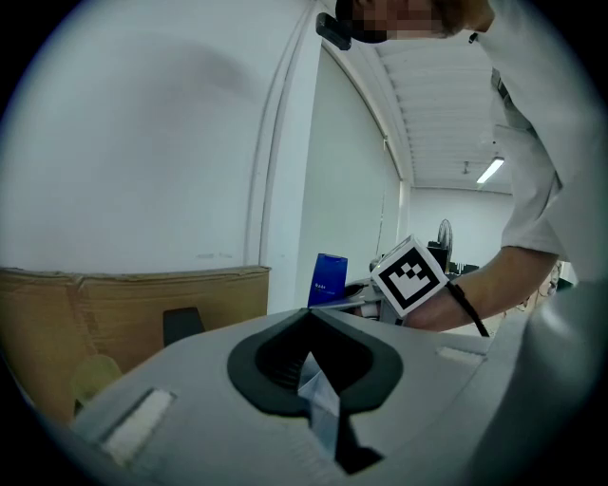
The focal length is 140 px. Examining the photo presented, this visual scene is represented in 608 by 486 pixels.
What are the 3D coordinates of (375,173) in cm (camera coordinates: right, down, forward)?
(80.1, -78.1, 145.2)

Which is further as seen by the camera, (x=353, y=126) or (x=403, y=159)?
(x=403, y=159)

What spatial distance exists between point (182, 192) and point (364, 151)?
1.45 meters

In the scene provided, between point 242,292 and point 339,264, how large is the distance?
173mm

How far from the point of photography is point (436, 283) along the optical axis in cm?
12.1

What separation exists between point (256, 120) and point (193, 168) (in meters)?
0.17

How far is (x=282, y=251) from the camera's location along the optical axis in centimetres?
30.9

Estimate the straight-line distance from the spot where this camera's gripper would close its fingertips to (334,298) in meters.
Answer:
0.12

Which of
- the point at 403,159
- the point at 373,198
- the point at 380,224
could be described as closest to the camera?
the point at 373,198

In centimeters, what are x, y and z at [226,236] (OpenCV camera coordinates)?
(-14.2, -0.9, 24.0)

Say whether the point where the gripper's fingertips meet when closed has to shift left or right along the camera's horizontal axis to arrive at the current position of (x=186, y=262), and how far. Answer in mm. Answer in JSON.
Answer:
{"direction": "left", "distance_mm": 199}

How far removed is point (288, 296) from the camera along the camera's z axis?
1.107 feet

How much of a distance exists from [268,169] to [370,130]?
5.537 feet

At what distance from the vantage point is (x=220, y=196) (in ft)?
0.74

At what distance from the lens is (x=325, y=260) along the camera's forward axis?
23.1cm

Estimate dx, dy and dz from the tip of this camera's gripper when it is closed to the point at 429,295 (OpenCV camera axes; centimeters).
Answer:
(12.9, 0.7, 1.4)

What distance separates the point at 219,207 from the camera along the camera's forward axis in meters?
0.23

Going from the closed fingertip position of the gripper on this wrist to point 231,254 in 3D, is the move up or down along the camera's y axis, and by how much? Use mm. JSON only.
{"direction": "up", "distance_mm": 28}

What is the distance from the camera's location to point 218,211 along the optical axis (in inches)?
8.88

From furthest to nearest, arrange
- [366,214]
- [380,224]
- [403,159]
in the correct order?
1. [403,159]
2. [380,224]
3. [366,214]

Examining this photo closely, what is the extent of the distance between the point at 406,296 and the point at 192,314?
0.24 metres

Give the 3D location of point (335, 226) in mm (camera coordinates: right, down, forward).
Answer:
(196, -98, 909)

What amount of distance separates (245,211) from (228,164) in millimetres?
93

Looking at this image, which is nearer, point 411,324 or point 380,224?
point 411,324

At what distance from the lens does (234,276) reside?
0.22 m

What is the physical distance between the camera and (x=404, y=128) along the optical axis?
1.59 m

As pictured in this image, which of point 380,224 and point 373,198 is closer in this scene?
point 373,198
